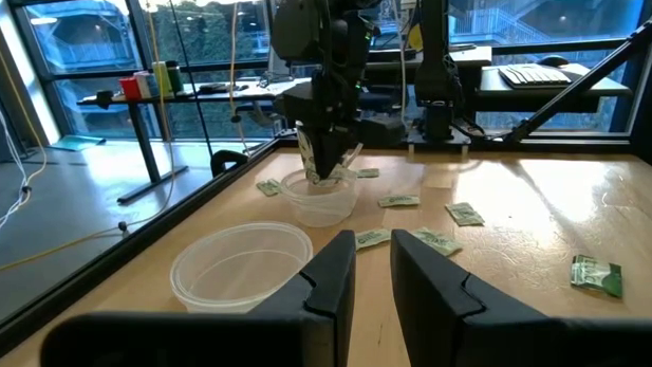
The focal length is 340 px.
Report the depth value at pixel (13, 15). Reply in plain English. The estimated depth of pixel (13, 15) from the camera is 364.3 cm.
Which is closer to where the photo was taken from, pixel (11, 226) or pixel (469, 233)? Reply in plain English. Comparing how far pixel (11, 226) and pixel (469, 233) are from the camera, the nearer is pixel (469, 233).
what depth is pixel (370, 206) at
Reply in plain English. The distance from the camera to pixel (370, 206) is 50.7 cm.
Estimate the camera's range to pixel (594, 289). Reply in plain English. The depth of pixel (594, 289) is 31.5 cm.
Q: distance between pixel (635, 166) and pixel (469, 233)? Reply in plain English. The vector from pixel (635, 166) to pixel (469, 233) has a length of 39.2 cm.
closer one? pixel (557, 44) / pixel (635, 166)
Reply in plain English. Out of pixel (557, 44) and pixel (635, 166), closest to the camera is pixel (635, 166).
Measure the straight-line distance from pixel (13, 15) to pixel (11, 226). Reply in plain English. The real-world distance between pixel (13, 15) and pixel (11, 226) is approximately 261.1 cm.
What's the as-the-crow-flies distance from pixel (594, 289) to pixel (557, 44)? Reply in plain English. The estimated distance from pixel (557, 44) to pixel (594, 289) is 308.6 cm.
